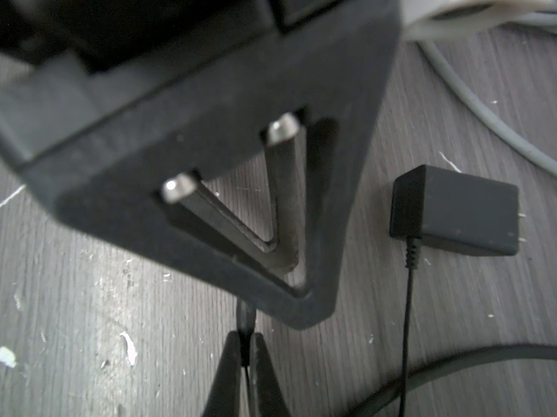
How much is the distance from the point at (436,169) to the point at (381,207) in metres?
0.032m
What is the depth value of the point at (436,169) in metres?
0.130m
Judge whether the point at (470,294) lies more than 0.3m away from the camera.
no
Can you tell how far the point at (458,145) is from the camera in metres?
0.166m
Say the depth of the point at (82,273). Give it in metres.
0.115m
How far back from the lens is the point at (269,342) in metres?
0.123m
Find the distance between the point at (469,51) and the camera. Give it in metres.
0.184m
